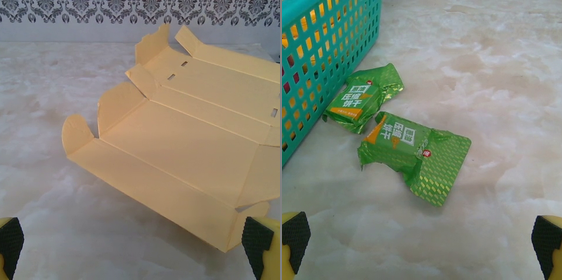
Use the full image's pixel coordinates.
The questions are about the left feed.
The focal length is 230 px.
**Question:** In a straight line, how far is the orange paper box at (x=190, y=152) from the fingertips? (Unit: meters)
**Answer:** I'd put it at 0.157 m.

